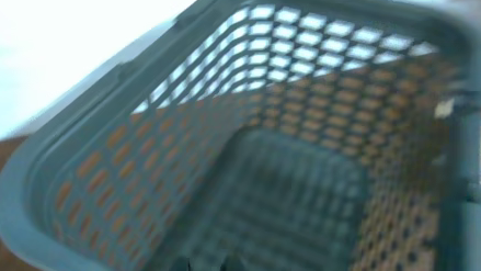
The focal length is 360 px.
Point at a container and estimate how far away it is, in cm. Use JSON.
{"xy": [273, 144], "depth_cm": 59.2}
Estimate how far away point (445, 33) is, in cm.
36.6
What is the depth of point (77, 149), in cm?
27.8
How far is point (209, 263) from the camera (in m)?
0.45
